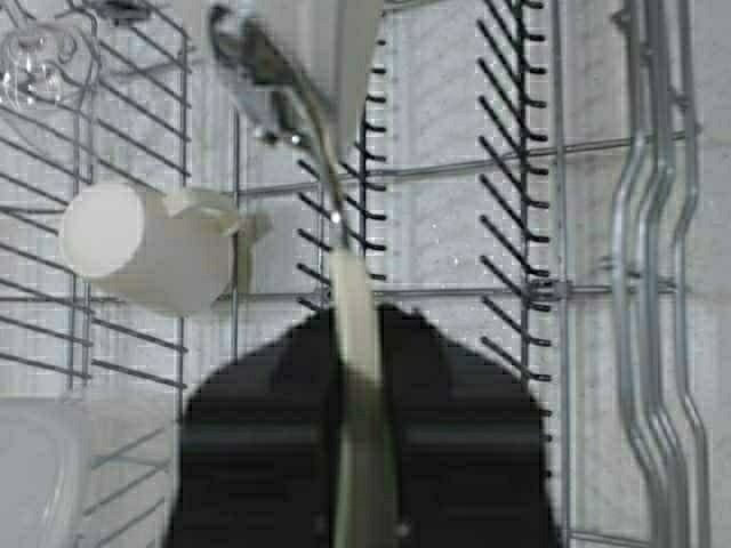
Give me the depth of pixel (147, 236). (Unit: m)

0.410

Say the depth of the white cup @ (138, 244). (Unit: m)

0.407

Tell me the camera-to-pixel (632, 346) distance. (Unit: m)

0.367

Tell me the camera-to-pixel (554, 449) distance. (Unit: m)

0.383

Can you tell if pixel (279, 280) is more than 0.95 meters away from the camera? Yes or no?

no

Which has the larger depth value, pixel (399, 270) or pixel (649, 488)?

pixel (399, 270)

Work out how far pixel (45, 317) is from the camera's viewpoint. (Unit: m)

0.562

